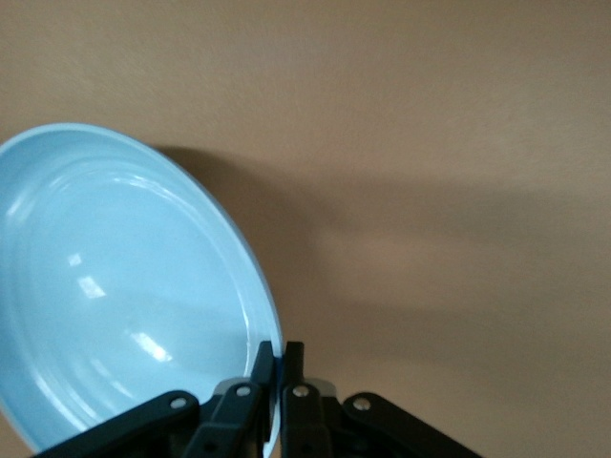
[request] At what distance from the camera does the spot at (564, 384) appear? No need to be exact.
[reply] About 24 cm from the camera.
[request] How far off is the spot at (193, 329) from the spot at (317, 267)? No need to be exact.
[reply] Roughly 8 cm.
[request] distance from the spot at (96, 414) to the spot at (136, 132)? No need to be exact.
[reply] I get 16 cm.
